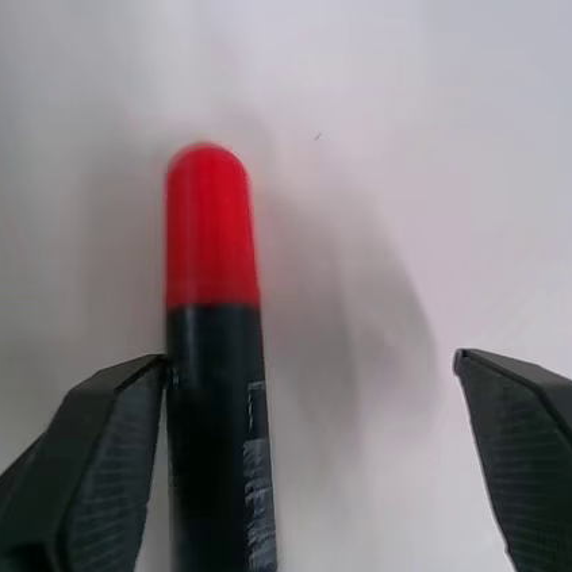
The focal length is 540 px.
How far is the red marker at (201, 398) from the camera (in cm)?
9.3
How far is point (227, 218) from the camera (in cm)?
10.0
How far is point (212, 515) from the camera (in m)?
0.087
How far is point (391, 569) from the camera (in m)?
0.103
